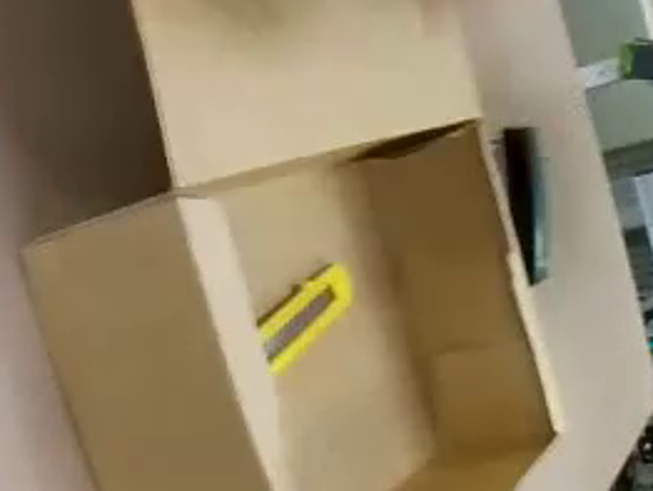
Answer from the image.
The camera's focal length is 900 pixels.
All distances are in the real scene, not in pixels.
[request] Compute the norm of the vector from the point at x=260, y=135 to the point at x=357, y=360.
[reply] 7.8 inches
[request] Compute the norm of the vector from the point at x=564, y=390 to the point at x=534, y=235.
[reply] 6.1 inches
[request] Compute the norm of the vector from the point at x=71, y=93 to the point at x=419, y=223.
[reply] 8.5 inches
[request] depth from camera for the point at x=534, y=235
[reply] 24.2 inches
